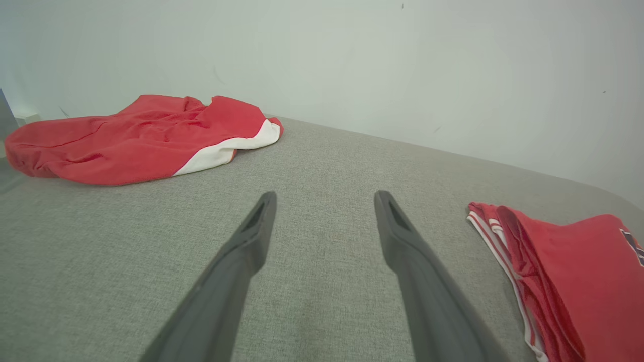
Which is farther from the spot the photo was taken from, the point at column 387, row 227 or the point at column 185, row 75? the point at column 185, row 75
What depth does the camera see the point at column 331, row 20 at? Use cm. approx. 54 centimetres
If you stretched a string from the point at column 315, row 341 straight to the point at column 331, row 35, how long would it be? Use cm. approx. 61 centimetres
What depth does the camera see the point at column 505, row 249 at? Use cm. approx. 25 centimetres
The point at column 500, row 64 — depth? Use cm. approx. 56 centimetres
